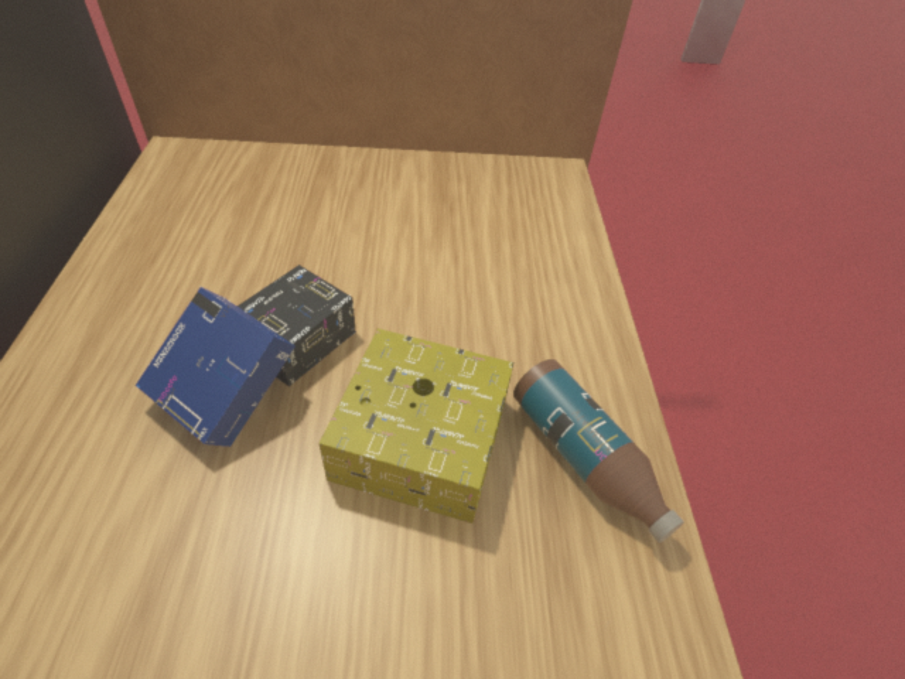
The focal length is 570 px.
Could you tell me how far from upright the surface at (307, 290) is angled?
roughly 90°
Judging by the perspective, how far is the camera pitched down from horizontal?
roughly 48°
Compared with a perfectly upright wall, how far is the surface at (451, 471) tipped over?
roughly 89°
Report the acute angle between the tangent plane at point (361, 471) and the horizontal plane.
roughly 90°
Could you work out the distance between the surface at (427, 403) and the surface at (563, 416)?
roughly 5.3 in
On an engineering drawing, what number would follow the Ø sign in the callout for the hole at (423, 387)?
roughly 0.9 in
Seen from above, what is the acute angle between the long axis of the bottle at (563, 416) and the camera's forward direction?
roughly 36°
